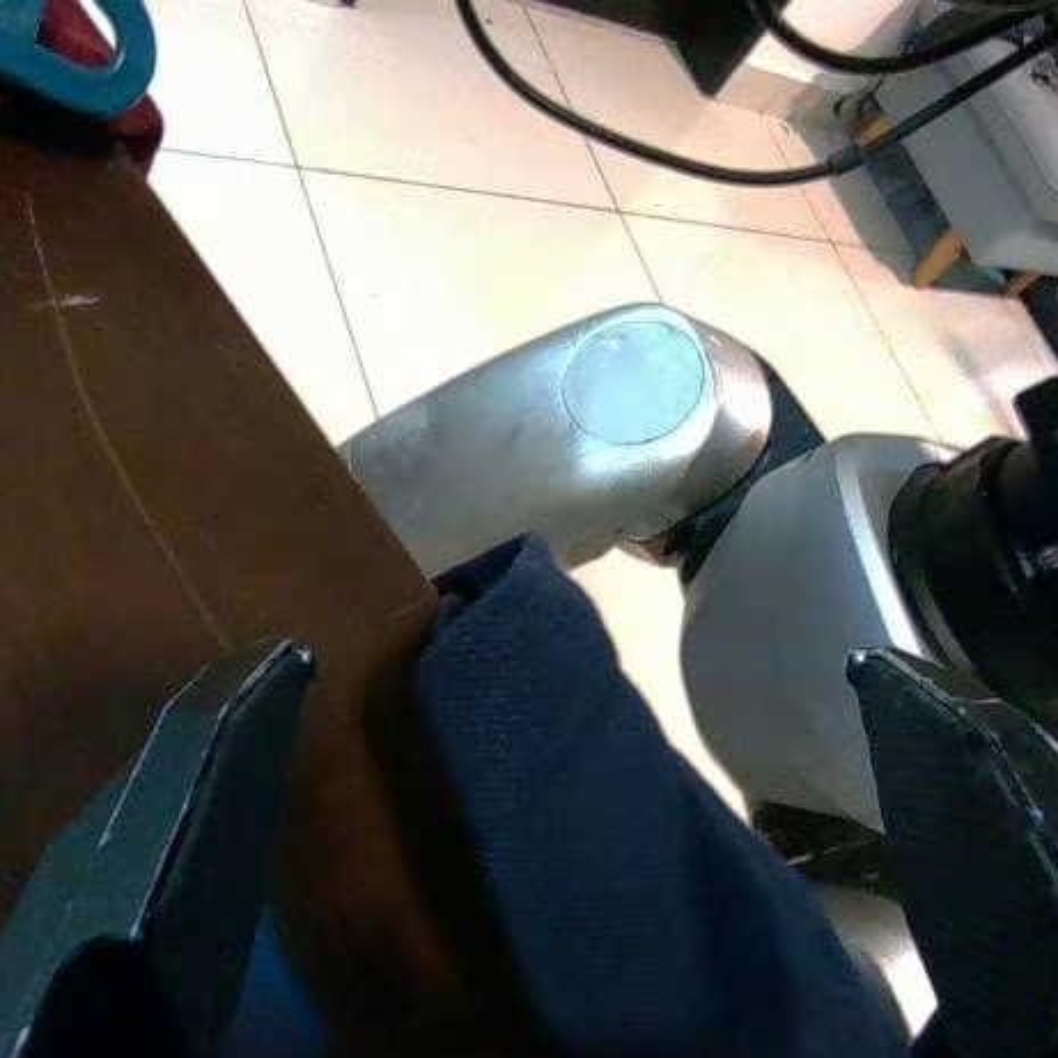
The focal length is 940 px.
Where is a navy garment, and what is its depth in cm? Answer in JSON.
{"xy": [687, 974], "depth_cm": 13.6}
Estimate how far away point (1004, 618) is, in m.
0.221
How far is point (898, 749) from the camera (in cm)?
10.3
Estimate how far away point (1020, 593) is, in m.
0.215
